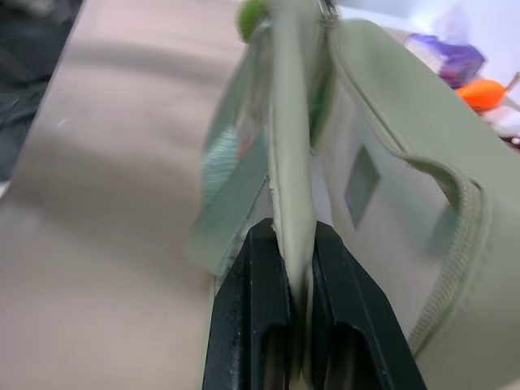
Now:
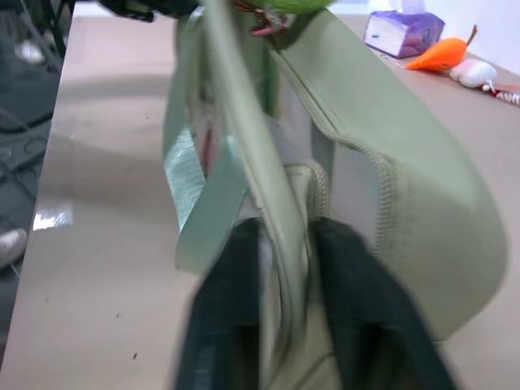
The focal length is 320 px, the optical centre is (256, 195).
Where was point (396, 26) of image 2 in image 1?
[434, 54]
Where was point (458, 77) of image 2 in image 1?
[489, 123]
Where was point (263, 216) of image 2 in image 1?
moved
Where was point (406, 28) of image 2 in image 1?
[444, 58]
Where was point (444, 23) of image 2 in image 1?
[485, 60]
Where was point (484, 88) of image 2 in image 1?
[514, 141]
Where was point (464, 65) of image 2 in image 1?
[498, 112]
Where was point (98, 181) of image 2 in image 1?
[78, 184]
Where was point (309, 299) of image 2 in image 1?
on the gripper
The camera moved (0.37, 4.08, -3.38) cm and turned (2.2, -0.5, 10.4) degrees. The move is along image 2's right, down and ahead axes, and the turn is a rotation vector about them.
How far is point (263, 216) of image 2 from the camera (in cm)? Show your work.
Match in image 1: it moved, so can't triangulate
Depth ≈ 8.2 cm
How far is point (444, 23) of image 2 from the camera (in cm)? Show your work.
Match in image 1: (485, 60)
Lens distortion: too large to triangulate
Depth ≈ 62.4 cm
